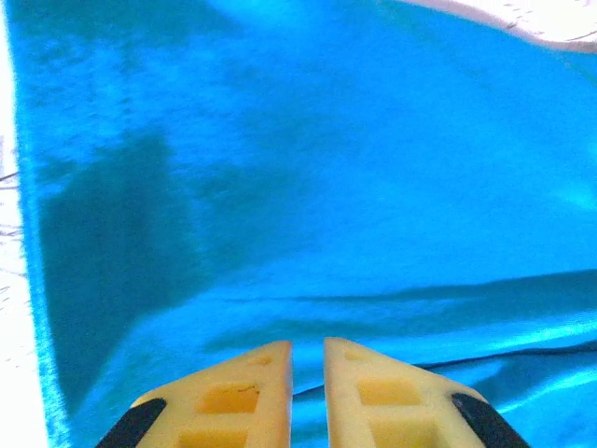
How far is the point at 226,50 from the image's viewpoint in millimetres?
95

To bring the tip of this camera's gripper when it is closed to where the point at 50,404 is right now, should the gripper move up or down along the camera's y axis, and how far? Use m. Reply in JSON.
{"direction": "down", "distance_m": 0.018}

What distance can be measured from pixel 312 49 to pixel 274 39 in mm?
11

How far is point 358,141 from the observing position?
0.382ft

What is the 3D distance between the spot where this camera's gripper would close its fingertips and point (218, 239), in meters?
0.043

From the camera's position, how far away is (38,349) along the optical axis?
0.100 meters

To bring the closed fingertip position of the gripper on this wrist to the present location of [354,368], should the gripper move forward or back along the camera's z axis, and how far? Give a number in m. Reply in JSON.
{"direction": "back", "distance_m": 0.020}

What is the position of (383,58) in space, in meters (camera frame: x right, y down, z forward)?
(0.025, -0.051, 0.111)

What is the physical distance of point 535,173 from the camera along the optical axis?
0.146m

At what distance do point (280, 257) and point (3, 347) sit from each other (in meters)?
0.079

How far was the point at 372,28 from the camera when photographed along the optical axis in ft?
0.352

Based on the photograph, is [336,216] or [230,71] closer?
[230,71]

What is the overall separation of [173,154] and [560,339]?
0.613 feet

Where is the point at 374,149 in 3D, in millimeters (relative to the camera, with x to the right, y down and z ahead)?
(24, -25, 119)

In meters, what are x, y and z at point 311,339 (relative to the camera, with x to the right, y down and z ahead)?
(0.003, 0.041, 0.131)

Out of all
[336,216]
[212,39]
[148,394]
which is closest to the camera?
[148,394]

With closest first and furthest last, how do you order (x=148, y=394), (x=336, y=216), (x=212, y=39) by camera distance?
1. (x=148, y=394)
2. (x=212, y=39)
3. (x=336, y=216)

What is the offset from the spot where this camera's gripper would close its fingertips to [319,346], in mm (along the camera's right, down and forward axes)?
(5, 10, 39)

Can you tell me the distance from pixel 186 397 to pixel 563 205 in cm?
16.6

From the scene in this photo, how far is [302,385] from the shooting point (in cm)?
13.5

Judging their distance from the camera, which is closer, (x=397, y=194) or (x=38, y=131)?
(x=38, y=131)

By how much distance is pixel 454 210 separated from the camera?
5.33 inches

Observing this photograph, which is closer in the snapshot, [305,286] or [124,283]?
[124,283]

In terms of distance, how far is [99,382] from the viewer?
108mm

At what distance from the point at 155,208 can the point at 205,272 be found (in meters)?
0.024

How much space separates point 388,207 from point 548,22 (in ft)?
0.297

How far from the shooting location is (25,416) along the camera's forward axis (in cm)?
10.4
